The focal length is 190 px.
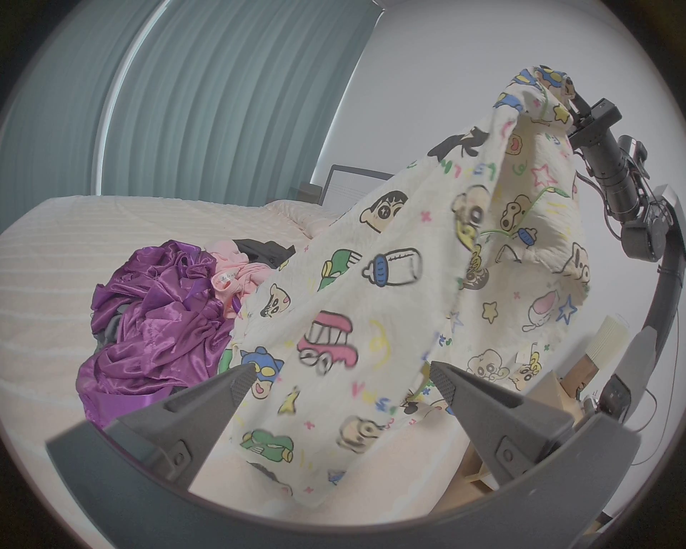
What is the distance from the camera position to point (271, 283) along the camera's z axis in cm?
20.2

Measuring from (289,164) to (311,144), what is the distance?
0.27m

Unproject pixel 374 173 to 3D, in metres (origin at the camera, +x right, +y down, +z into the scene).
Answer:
(0.199, -0.618, 1.044)

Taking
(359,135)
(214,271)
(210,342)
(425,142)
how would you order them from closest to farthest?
(210,342) → (214,271) → (425,142) → (359,135)

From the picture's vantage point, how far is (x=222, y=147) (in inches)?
41.57

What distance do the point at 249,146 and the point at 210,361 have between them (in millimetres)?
1588

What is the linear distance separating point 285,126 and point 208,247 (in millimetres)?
1493

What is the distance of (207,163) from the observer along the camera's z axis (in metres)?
1.05

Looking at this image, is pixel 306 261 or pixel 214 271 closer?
pixel 306 261

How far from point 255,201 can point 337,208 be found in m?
0.76

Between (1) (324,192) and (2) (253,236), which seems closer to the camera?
(2) (253,236)

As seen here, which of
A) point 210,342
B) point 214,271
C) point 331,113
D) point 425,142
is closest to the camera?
point 210,342

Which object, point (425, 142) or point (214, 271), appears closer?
point (214, 271)

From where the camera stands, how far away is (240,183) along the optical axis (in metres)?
1.29

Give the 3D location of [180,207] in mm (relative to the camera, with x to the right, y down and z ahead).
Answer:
(-775, -319, 683)

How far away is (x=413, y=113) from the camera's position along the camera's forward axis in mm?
834

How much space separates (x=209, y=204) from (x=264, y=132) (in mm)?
788

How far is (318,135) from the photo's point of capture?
1415 millimetres

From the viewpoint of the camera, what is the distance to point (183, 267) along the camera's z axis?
9.56 inches

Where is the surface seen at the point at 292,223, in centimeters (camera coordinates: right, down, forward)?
(-26.1, -26.8, 95.1)

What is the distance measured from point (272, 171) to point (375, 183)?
0.94m

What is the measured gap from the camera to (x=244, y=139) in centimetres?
111.9

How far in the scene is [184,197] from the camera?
3.484 ft
